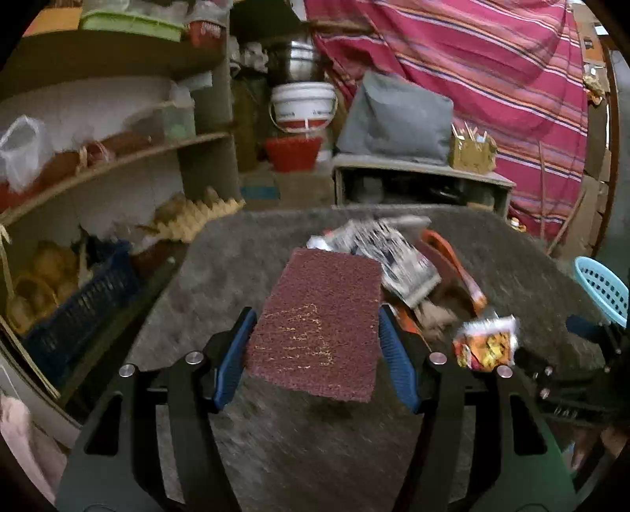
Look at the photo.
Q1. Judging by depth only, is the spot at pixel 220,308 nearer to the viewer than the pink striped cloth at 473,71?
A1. yep

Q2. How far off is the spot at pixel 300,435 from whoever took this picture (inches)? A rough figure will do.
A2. 6 inches

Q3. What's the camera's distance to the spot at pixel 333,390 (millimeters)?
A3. 86 millimeters

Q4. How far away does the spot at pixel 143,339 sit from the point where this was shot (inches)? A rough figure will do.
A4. 9 inches

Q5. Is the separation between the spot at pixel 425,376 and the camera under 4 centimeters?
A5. nope

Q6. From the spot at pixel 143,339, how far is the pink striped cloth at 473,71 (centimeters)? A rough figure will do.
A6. 159 centimeters

